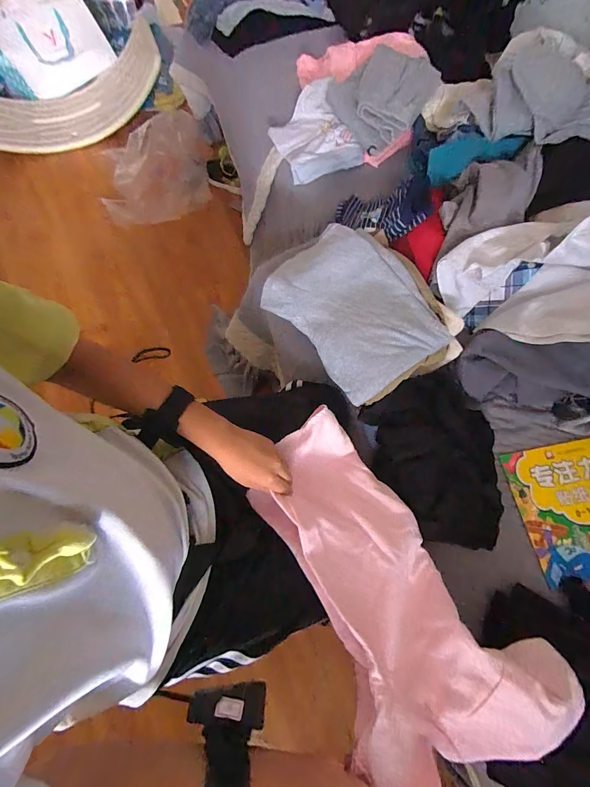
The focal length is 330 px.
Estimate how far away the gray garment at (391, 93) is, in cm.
70.7
